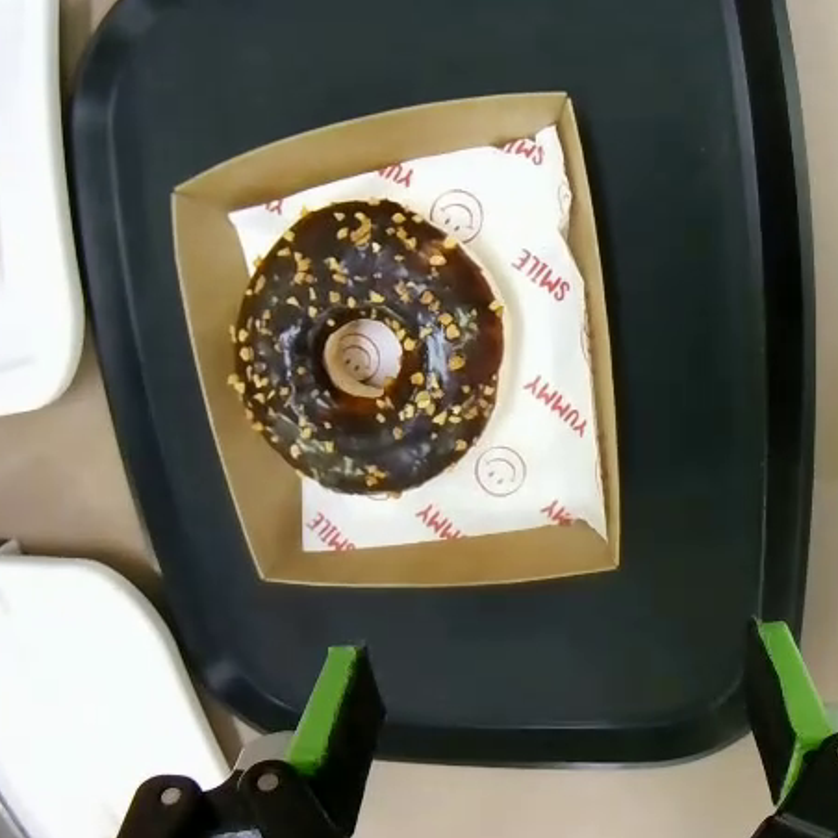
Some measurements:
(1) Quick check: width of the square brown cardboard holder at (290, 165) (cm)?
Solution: I'd put it at 14 cm.
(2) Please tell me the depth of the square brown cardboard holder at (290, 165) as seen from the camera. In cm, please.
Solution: Depth: 20 cm.
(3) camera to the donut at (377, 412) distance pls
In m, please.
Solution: Estimated at 0.20 m.
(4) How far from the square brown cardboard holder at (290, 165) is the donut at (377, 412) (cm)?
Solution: They're about 9 cm apart.
